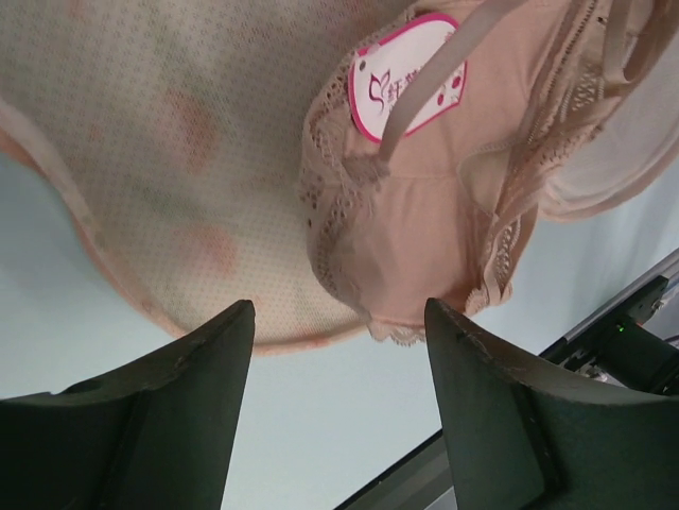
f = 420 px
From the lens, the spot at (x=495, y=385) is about 8 centimetres away.
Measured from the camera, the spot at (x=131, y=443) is 6 centimetres away.
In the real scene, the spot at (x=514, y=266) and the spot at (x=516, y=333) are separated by 19 centimetres, point to point.
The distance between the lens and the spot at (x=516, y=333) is 36 centimetres.
